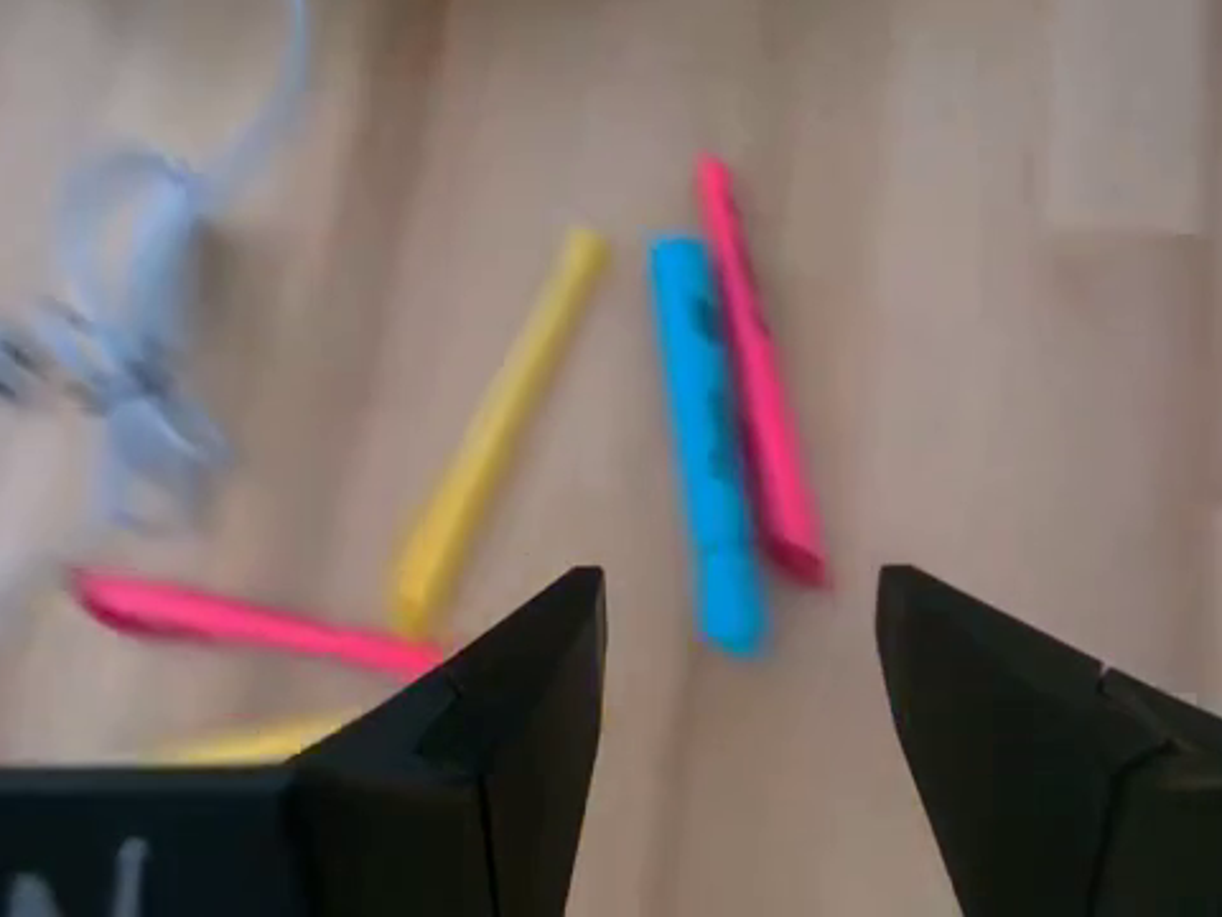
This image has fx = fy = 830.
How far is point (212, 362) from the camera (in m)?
0.283
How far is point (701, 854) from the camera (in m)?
0.221
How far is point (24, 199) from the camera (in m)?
0.314
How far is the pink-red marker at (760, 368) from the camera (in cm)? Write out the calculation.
Real span: about 13.2 cm
Edge pixels: (724, 164), (798, 583)
Apparent span = sqrt((798 - 724)^2 + (583 - 164)^2) = 425 px
Distance from the camera = focal length * real span / apparent span = 830 * 13.2 / 425 = 25.8 cm
